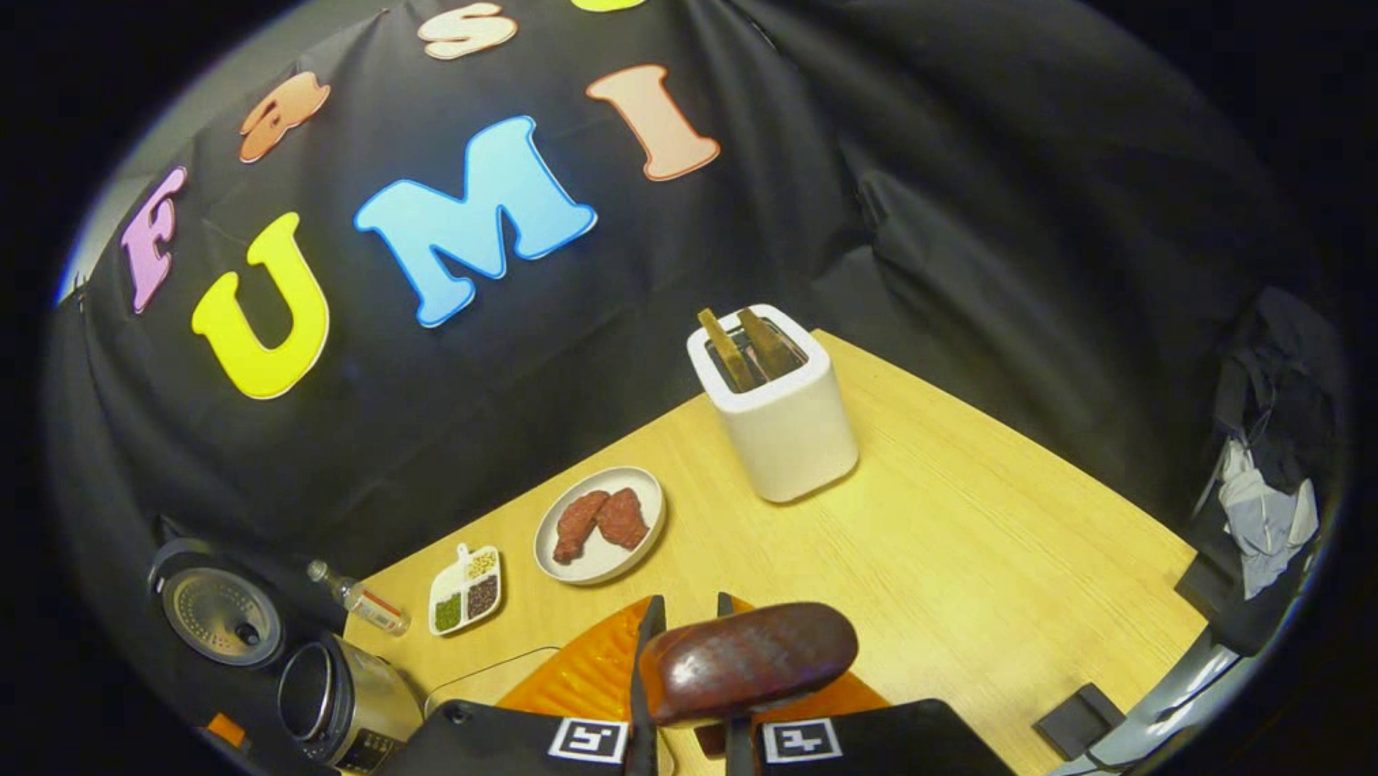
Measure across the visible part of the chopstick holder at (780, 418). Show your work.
Real size: about 12.1 cm
Opposite edges: (724, 425), (833, 371)
Apparent size = sqrt((833 - 724)^2 + (425 - 371)^2) = 122 px
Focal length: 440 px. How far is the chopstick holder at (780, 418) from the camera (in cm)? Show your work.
Distance from the camera = focal length * real size / apparent size = 440 * 12.1 / 122 = 43.6 cm
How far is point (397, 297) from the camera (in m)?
0.636
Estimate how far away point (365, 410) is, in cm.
67.3
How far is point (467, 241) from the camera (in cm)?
66.0
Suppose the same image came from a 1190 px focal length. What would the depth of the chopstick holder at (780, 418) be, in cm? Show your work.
Distance from the camera = focal length * real size / apparent size = 1190 * 12.1 / 122 = 118.0 cm
